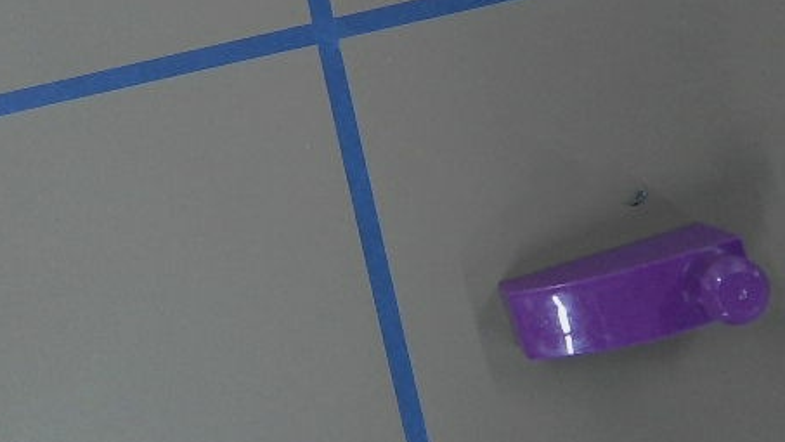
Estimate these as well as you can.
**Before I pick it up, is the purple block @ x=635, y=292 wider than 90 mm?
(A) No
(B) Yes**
A

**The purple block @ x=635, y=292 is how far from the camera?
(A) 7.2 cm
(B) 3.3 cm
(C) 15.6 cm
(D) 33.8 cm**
D

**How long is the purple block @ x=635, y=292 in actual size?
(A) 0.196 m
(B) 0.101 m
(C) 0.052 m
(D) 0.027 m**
B

